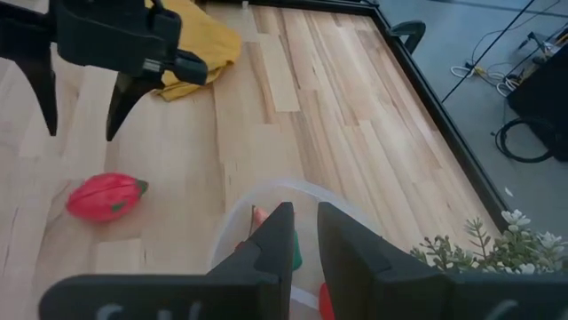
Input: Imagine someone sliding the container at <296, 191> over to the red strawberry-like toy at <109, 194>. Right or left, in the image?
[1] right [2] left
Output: 2
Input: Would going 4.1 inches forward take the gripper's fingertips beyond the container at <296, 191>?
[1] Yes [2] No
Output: 2
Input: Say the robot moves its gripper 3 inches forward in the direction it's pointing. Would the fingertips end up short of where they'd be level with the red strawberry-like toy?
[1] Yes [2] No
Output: 1
